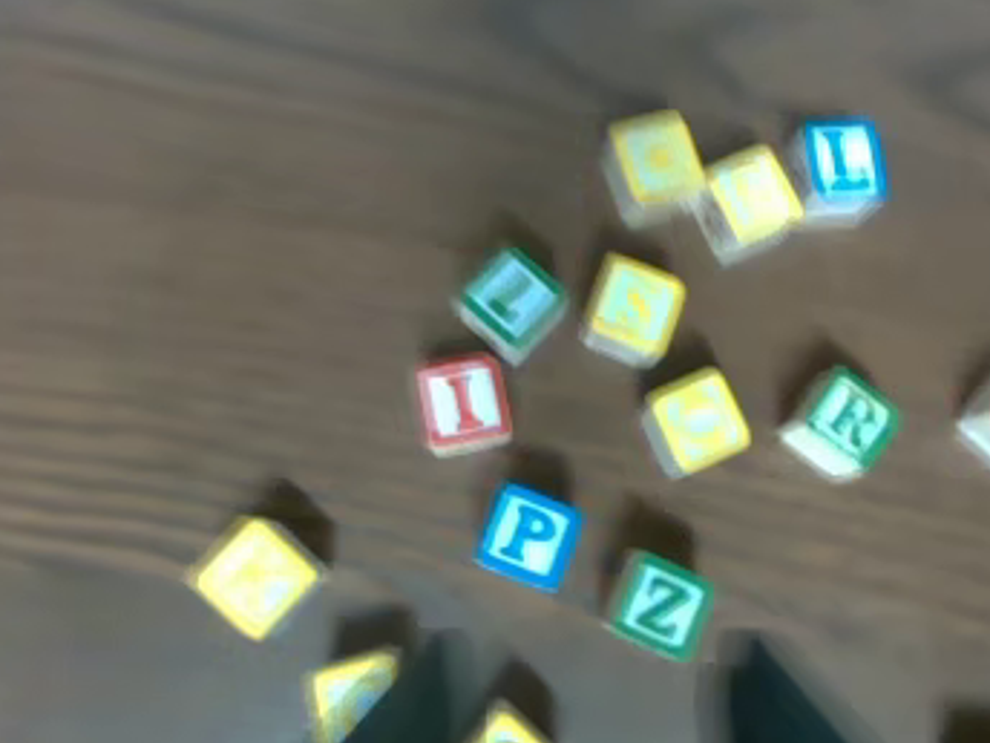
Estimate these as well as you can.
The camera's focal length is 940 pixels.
1. If this photo were printed on thin paper and held up to a light, would the yellow block at (251,577) look to the left or right of the blue block at (533,525) when seen from the back?
Right
2. A speaker who always confuses left and right asks for 'the left one' of the yellow block at (251,577) and the green block at (663,594) in this picture. Which do they actually want, the green block at (663,594) or the yellow block at (251,577)?
The green block
